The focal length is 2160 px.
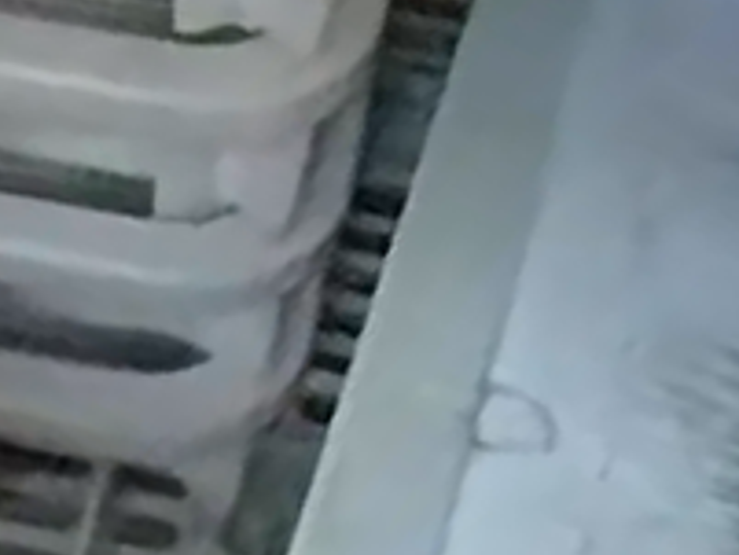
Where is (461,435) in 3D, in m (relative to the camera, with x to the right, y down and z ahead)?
(0.017, 0.030, 0.409)

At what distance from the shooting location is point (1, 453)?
0.656m

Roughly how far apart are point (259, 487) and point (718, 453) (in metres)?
0.273

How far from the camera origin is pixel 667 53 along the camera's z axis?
1.557 ft

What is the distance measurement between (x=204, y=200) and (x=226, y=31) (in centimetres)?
6.5

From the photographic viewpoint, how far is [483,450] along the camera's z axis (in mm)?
409

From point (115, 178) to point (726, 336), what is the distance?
0.631 feet

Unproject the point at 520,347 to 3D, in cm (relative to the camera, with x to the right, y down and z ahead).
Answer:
(2.9, 1.4, 42.2)

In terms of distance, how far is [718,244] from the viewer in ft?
1.461

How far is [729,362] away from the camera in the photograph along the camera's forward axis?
426 millimetres

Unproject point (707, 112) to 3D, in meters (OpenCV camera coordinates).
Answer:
(0.072, -0.035, 0.466)

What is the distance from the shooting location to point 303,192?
1.809 feet

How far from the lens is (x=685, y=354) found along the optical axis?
16.74 inches

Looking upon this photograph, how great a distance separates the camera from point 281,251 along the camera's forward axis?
0.563 meters

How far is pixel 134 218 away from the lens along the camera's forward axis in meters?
0.561
